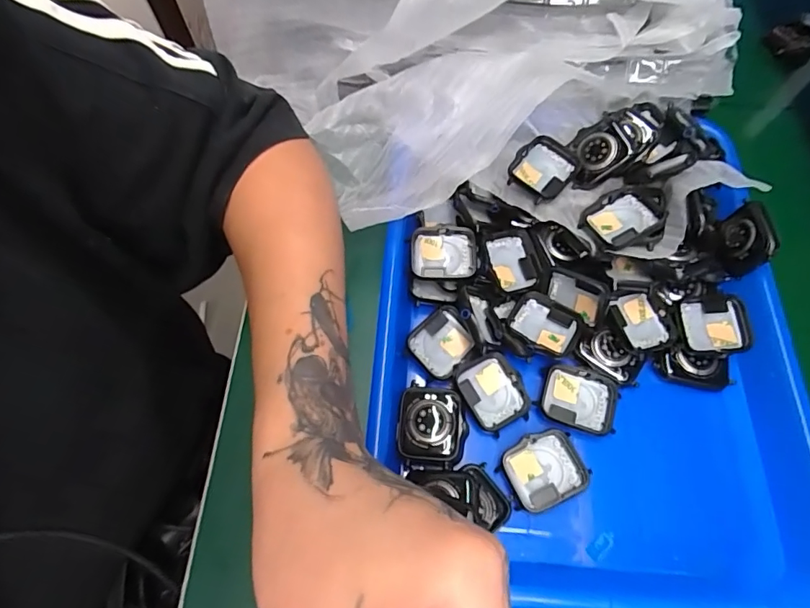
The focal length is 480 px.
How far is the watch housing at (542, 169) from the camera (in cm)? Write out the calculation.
Edges: (559, 143), (526, 190)
True span ≈ 3.9 cm
Span in the image = √((559 − 526)² + (190 − 143)²) = 57 px
Distance from the camera = focal length × true span / span in the image = 480 × 3.9 / 57 = 32.8 cm
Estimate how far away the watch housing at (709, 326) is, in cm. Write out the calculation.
Edges: (678, 323), (748, 323)
True span ≈ 4.4 cm
Span in the image = 748 − 678 = 70 px
Distance from the camera = focal length × true span / span in the image = 480 × 4.4 / 70 = 30.2 cm
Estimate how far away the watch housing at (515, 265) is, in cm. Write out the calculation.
Edges: (512, 229), (512, 293)
True span ≈ 4.3 cm
Span in the image = 293 − 229 = 64 px
Distance from the camera = focal length × true span / span in the image = 480 × 4.3 / 64 = 32.2 cm
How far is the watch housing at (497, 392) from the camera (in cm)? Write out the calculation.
Edges: (474, 360), (512, 421)
True span ≈ 4.5 cm
Span in the image = √((512 − 474)² + (421 − 360)²) = 72 px
Distance from the camera = focal length × true span / span in the image = 480 × 4.5 / 72 = 30.0 cm
